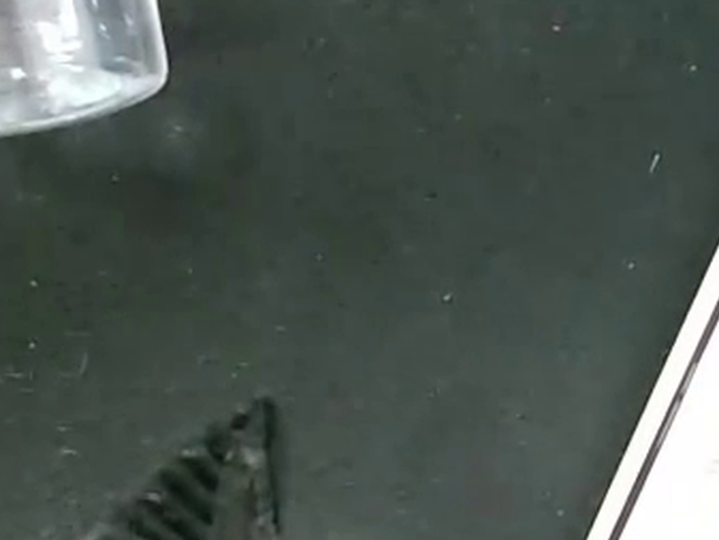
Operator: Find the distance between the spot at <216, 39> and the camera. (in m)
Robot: ~0.163 m.
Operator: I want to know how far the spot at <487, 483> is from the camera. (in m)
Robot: ~0.206 m.
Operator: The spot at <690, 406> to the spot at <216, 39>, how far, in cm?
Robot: ~12.0 cm.
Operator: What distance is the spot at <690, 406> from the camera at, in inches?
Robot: ~7.8 in.
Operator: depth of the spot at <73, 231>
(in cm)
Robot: ~17.6 cm.
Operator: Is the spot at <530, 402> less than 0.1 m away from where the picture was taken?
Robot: No.
